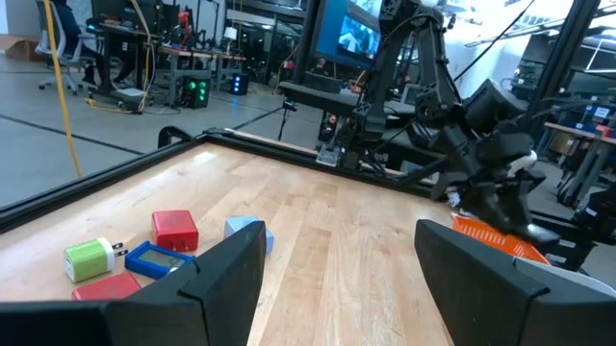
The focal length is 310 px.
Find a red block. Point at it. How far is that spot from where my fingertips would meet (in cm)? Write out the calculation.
Where the fingertips would meet: pixel (339, 231), depth ~ 11.0 cm
Red block: pixel (174, 227), depth ~ 37.0 cm
Forward = object depth - fingertip depth = 37.0 - 11.0 = 26.0 cm
Right of the fingertips ~ -17.2 cm
Down from the fingertips ~ 4.1 cm
Total distance = sqrt(forward**2 + right**2 + down**2) = sqrt(26.0**2 + (-17.2)**2 + 4.1**2) = 31.4 cm
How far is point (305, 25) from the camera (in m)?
1.10
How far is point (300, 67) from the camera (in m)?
1.20
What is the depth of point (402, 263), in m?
0.45
